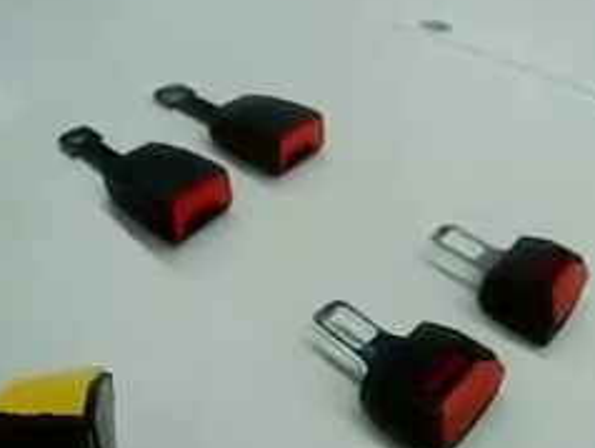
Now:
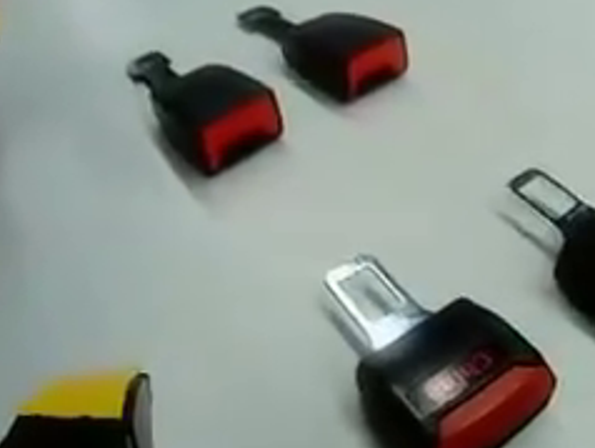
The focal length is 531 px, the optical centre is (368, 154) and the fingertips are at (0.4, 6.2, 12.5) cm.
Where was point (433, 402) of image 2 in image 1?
[430, 392]
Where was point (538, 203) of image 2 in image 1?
[456, 250]
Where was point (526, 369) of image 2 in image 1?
[486, 363]
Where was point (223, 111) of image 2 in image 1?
[181, 187]
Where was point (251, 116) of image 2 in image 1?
[207, 191]
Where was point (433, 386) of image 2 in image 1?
[429, 382]
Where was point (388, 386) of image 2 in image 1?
[390, 388]
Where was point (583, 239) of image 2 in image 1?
[498, 273]
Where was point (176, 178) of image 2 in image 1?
[141, 246]
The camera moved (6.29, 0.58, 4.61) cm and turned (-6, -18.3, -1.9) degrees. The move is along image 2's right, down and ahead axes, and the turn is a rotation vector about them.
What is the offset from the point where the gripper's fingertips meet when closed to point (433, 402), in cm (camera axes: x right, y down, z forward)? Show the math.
Match in image 1: (430, 392)
Lens distortion: large, but it mostly cancels out here
With the camera's turn undone = (430, 392) rotated by (6, 18.3, 1.9) degrees = (601, 350)
Parallax in x = 601 − 433 = 168 px
Pixels from centre = 601 − 368 = 233 px
Depth = (focal length × move right − pixels from centre × move ahead) / parallax = (531 × 6.29 − 233 × 4.61) / 168 = (3339.99 − 1074.13) / 168 = 2265.86 / 168 = 13.5 cm
Right of the camera ≈ 1.8 cm
Down from the camera ≈ 6.8 cm
From the fingertips = (right, down, depth) − fingertips = (1.8, 6.8, 13.5) − (0.4, 6.2, 12.5) = (1.4, 0.6, 1.0) cm
Between the fingers? maybe
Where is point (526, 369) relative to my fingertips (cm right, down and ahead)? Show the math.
Match in image 1: (486, 363)
Lens distortion: large, but it mostly cancels out here
With the camera's turn undone = (486, 363) rotated by (6, 18.3, 1.9) degrees = (669, 330)
Parallax in x = 669 − 526 = 143 px
Pixels from centre = 669 − 368 = 301 px
Depth = (focal length × move right − pixels from centre × move ahead) / parallax = (531 × 6.29 − 301 × 4.61) / 143 = (3339.99 − 1387.61) / 143 = 1952.38 / 143 = 13.7 cm
Right of the camera ≈ 4.4 cm
Down from the camera ≈ 6.0 cm
From the fingertips = (right, down, depth) − fingertips = (4.4, 6.0, 13.7) − (0.4, 6.2, 12.5) = (4.0, -0.2, 1.2) cm
Between the fingers? maybe
